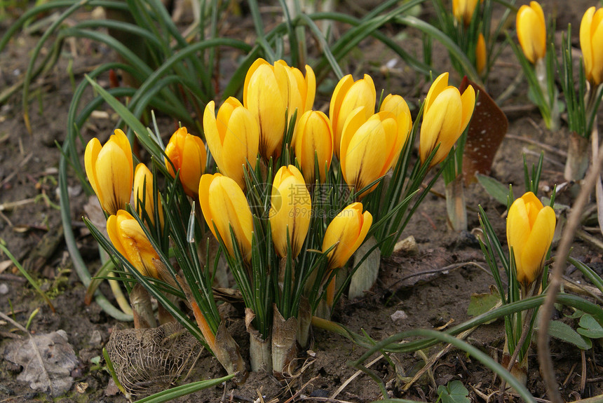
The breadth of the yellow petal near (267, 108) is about 15mm.
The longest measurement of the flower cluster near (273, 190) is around 142mm.
